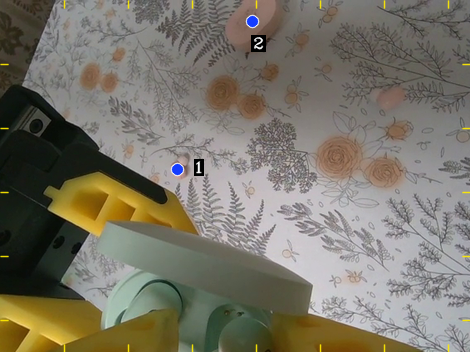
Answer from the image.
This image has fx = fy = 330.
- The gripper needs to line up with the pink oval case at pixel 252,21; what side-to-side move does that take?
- Right 1.3 inches
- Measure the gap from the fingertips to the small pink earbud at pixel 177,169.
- About 11.3 inches
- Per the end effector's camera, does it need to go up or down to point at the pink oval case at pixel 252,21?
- Up
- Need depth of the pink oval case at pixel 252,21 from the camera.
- About 12.8 inches
